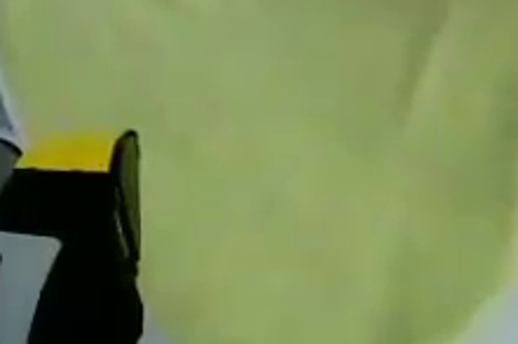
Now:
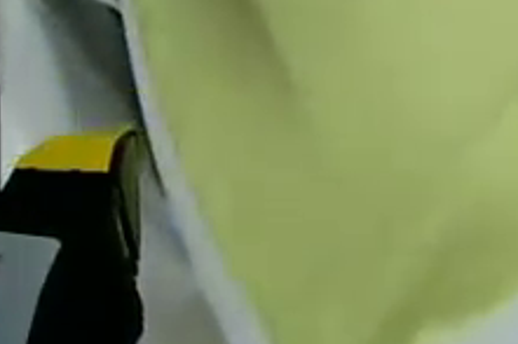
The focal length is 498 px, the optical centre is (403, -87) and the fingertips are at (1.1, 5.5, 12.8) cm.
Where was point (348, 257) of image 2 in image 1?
[308, 301]
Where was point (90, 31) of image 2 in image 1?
out of view
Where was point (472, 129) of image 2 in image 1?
[385, 137]
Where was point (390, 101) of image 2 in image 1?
[292, 136]
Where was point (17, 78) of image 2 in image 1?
out of view
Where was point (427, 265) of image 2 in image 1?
[393, 282]
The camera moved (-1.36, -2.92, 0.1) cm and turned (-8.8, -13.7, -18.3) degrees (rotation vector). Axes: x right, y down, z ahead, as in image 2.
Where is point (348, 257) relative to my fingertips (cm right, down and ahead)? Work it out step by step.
In image 1: (308, 301)
Lens distortion: large, but it has little effect on this depth
Corrected for the turn = (308, 301) rotated by (8.8, 13.7, 18.3) degrees = (339, 155)
Disparity in y = 155 − 257 = -102 px
Pixels from centre = 155 − (-87) = 242 px
Depth = (focal length × move down − pixels from centre × move ahead) / disparity = (498 × (-2.92) − 242 × 0.1) / (-102) = (-1454.16 − 24.2) / (-102) = -1478.36 / (-102) = 14.5 cm
Right of the camera ≈ -1.9 cm
Down from the camera ≈ 12.3 cm
From the fingertips = (right, down, depth) − fingertips = (-1.9, 12.3, 14.5) − (1.1, 5.5, 12.8) = (-3.0, 6.8, 1.7) cm
Would the fingertips close on that exact spot? no
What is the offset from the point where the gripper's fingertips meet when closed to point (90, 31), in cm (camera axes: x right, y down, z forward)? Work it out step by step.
In image 1: out of view, so can't triangulate
Depth by eye ≈ 24.5 cm
Right of the camera ≈ -18.4 cm
Down from the camera ≈ 7.0 cm
From the fingertips = (right, down, depth) − fingertips = (-18.4, 7.0, 24.5) − (1.1, 5.5, 12.8) = (-19.5, 1.5, 11.7) cm
Would the fingertips close on that exact spot? no
